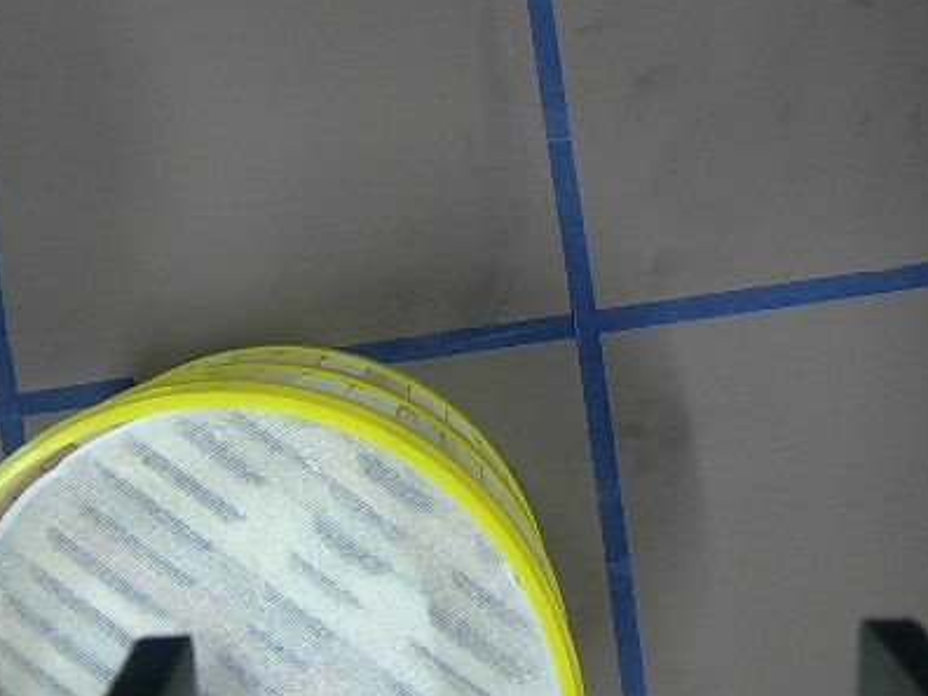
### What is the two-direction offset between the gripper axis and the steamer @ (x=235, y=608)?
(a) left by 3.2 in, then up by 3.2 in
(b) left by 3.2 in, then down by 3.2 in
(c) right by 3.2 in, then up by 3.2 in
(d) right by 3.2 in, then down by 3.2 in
(b)

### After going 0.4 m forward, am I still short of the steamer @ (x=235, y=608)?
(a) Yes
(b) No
(b)

